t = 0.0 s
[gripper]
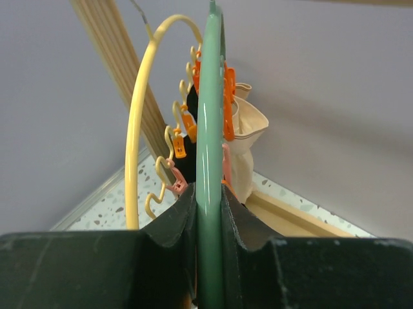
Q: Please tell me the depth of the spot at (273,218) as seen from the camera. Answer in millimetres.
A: 635 millimetres
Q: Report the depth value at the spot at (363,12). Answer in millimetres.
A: 305 millimetres
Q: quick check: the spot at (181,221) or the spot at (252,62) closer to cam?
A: the spot at (181,221)
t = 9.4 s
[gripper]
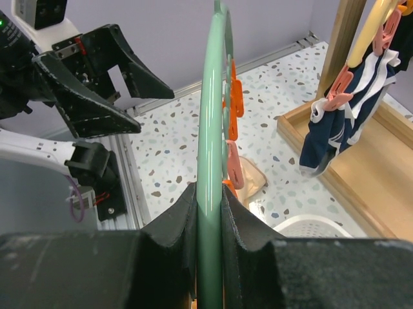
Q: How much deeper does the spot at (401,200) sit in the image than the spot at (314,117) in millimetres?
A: 213 millimetres
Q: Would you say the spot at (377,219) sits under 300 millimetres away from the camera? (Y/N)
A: N
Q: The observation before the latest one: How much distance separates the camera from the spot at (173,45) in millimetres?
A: 605 millimetres
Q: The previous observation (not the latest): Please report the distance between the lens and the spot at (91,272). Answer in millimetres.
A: 31 millimetres
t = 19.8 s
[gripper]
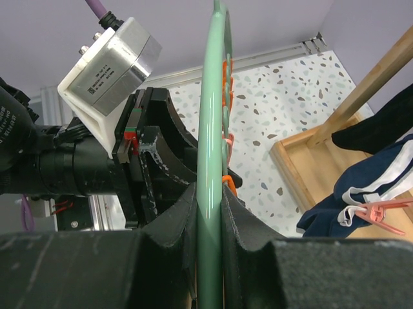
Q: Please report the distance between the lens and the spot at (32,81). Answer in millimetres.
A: 629 millimetres
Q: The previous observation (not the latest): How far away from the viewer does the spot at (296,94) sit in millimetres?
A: 730 millimetres
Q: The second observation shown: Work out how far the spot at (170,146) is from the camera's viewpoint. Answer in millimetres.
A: 704 millimetres
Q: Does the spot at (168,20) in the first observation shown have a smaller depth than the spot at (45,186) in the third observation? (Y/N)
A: N
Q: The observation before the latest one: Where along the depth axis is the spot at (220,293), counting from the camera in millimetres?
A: 99 millimetres
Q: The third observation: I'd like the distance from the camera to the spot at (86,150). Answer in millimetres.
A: 186 millimetres
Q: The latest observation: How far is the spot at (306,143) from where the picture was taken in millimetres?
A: 626 millimetres
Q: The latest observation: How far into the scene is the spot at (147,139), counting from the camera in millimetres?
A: 160 millimetres
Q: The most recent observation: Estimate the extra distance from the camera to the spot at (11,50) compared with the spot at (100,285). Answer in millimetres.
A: 510 millimetres
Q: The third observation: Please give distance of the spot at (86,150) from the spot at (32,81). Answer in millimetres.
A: 600 millimetres
